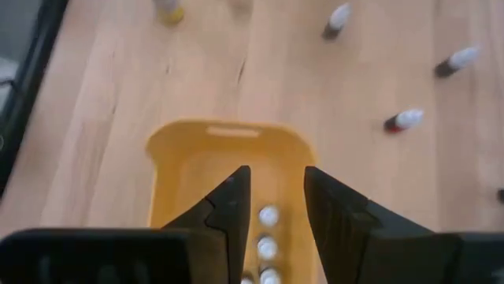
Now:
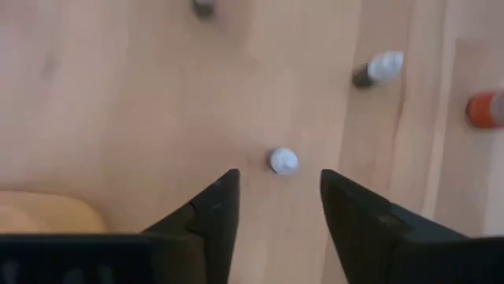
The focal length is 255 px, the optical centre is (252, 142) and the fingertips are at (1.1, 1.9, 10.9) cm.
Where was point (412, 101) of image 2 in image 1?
[480, 86]
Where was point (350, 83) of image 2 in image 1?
[433, 75]
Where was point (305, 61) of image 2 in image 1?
[400, 62]
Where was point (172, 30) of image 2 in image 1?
[313, 48]
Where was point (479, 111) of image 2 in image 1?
out of view
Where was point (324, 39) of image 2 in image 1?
[410, 48]
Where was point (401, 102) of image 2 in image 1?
[472, 86]
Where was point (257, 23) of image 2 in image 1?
[365, 40]
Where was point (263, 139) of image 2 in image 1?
[379, 113]
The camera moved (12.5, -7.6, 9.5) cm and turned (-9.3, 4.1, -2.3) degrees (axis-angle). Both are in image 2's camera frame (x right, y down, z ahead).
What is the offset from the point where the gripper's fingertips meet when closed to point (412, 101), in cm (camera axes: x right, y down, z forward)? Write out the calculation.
In image 1: (480, 86)
Lens distortion: too large to triangulate
Depth by eye ≈ 22.5 cm
Right of the camera ≈ 14.3 cm
Down from the camera ≈ -3.6 cm
Offset = (right, down, depth) - fingertips = (14.3, -3.6, 22.5) - (1.1, 1.9, 10.9) = (13.2, -5.5, 11.6) cm
Would the fingertips close on that exact spot? no
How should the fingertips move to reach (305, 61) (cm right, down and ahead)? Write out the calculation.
In image 1: (400, 62)
Lens distortion: small
With the camera's turn undone = (400, 62) rotated by (9.3, -4.1, 2.3) degrees = (389, 24)
Disparity in x = 389 - 305 = 84 px
Pixels from centre = 389 - 252 = 137 px
Depth = (focal length · move right - pixels from centre · move ahead) / disparity = (255 · 12.5 - 137 · 9.5) / 84 = (3187.5 - 1301.5) / 84 = 1886 / 84 = 22.5 cm
Right of the camera = (x - centre x) · depth / focal length = (305 - 252) · 22.5 / 255 = 4.7 cm
Down from the camera = (y - centre y) · depth / focal length = (61 - 142) · 22.5 / 255 = -7.1 cm
Offset = (right, down, depth) - fingertips = (4.7, -7.1, 22.5) - (1.1, 1.9, 10.9) = (3.6, -9.0, 11.6) cm
Would the fingertips close on that exact spot? no
